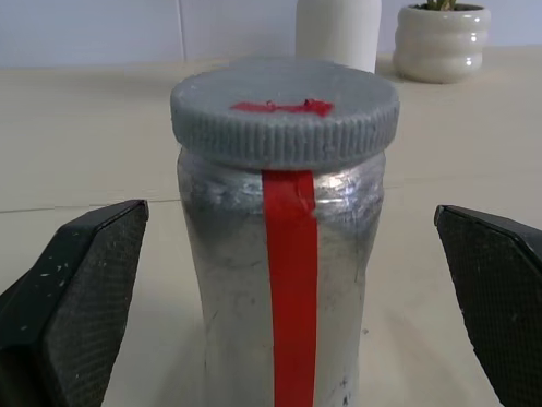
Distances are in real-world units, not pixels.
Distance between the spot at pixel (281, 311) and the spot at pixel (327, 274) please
About 12mm.

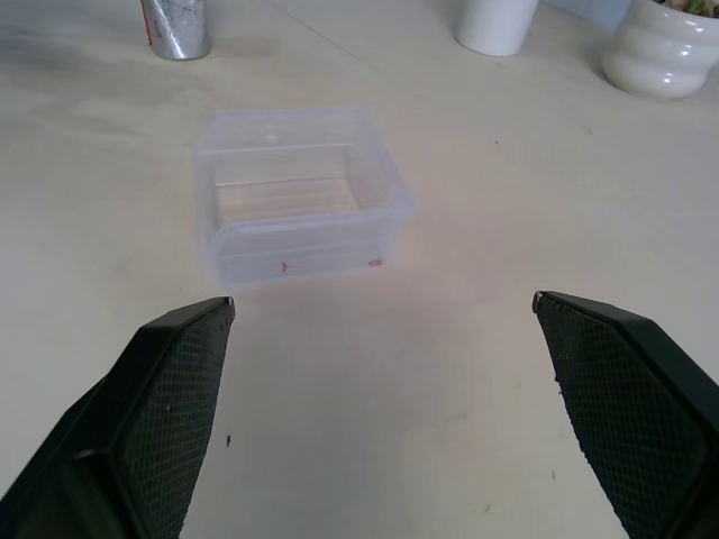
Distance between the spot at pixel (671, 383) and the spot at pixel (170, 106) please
About 356mm.

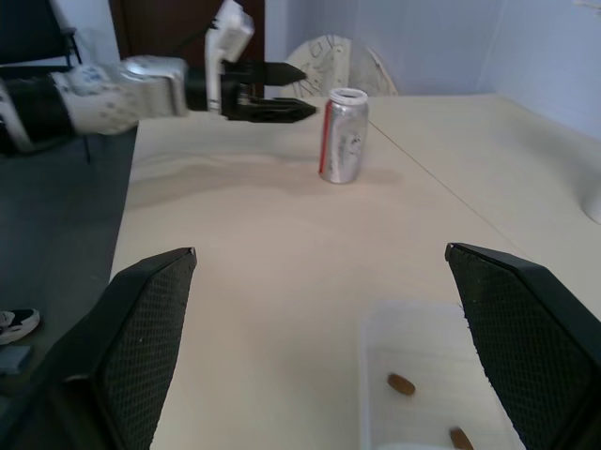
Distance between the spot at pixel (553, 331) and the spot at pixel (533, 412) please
About 17mm.

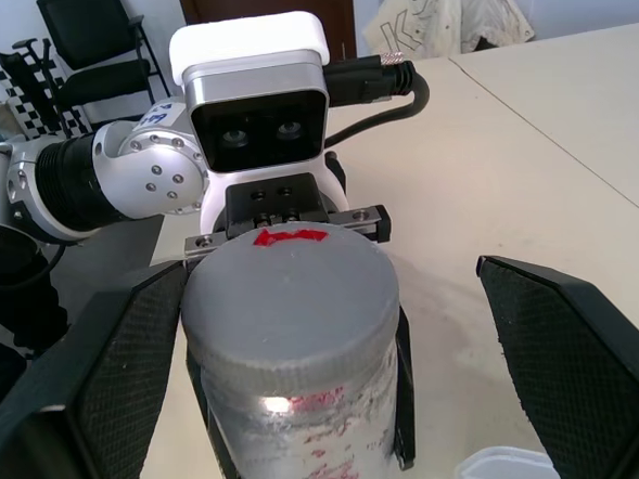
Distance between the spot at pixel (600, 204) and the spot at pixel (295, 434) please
About 355mm.

